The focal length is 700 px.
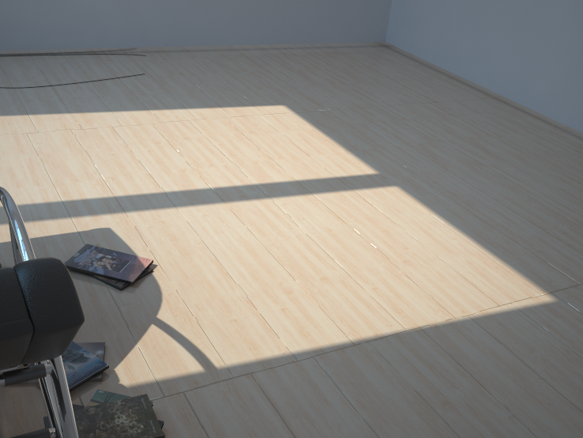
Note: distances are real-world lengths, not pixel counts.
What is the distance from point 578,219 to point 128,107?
2891mm

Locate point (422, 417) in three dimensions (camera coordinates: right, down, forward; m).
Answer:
(0.44, 0.66, 2.34)

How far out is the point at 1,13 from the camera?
5227 millimetres

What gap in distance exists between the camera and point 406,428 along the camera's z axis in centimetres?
228

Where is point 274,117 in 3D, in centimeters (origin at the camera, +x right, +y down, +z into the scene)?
(-12, -69, 480)

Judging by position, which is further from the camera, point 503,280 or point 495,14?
point 495,14

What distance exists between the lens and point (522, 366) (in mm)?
2639

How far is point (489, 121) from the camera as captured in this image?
524 centimetres

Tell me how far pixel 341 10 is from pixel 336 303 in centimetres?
439

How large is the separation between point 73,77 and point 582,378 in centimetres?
399

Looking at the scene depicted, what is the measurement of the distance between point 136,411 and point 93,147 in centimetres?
223

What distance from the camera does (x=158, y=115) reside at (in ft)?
15.0

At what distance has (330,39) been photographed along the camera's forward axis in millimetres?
6684

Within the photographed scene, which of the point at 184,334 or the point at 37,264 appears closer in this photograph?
the point at 37,264

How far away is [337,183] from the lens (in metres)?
3.94

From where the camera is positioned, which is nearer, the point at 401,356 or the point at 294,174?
the point at 401,356

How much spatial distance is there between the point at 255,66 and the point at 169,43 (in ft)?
2.51

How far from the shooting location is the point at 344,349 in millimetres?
2620

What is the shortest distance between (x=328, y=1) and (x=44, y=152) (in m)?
3.52

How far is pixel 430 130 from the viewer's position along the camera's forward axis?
4905 mm

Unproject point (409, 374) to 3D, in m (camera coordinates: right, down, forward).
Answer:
(0.43, 0.56, 2.53)

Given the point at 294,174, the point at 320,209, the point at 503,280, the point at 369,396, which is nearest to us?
the point at 369,396

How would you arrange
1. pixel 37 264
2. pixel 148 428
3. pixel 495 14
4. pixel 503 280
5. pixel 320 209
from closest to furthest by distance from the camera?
pixel 37 264, pixel 148 428, pixel 503 280, pixel 320 209, pixel 495 14
